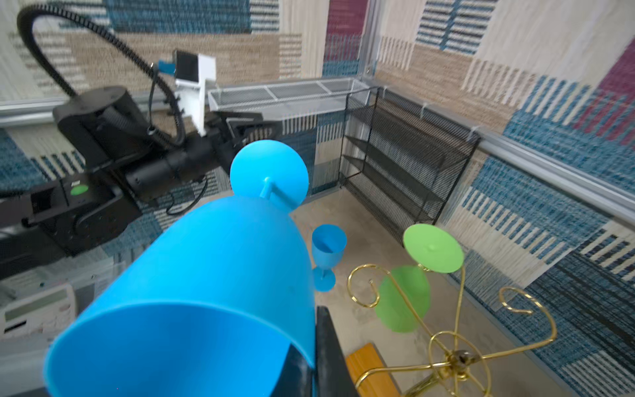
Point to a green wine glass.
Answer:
[433,247]

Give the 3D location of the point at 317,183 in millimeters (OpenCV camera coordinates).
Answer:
(15, -50, 935)

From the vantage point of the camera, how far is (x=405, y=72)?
2.048ft

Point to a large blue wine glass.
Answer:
(212, 275)

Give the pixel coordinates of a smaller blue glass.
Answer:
(328, 244)

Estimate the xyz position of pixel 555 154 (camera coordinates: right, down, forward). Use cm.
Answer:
(45.9, -7.5, 42.4)

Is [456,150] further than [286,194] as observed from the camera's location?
Yes

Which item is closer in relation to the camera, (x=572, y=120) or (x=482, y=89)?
(x=572, y=120)

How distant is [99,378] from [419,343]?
2.043 feet

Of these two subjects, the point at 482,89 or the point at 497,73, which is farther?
the point at 482,89

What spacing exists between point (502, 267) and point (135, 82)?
0.930 m

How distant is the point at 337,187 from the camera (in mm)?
1012

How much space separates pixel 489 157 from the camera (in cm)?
52.0

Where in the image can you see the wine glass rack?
(453, 357)

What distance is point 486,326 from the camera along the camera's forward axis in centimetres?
57.2

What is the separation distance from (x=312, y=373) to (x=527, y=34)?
23.80 inches

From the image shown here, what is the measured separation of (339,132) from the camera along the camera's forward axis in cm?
84.5

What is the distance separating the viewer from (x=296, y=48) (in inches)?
23.13

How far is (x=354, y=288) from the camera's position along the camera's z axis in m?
0.619

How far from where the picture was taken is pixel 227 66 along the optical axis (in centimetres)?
52.3
